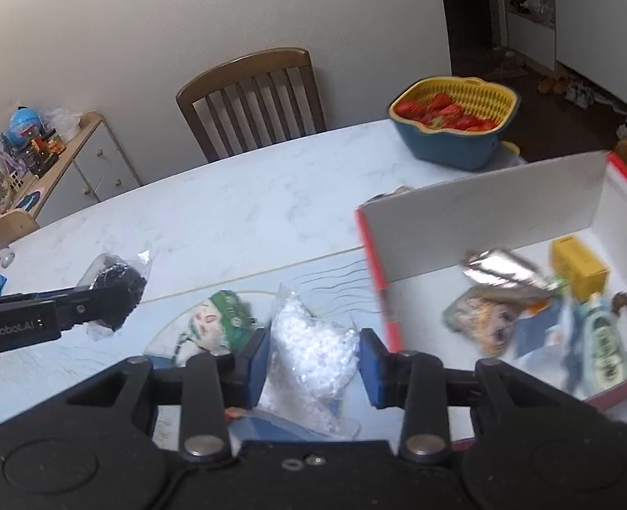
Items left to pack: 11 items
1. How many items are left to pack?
There are 11 items left to pack.
2. How much greater is the camera distance to the point seen at <254, 99> than to the silver packet seen at <501, 266>?
~898 mm
3. Nearer to camera: the spot at pixel <505, 317>, or the point seen at <219, 321>?
The spot at pixel <505, 317>
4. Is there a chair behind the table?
Yes, there is a wooden chair behind the table.
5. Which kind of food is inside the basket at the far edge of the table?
Red strawberries are in the basket.
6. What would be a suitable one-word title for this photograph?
Sorting
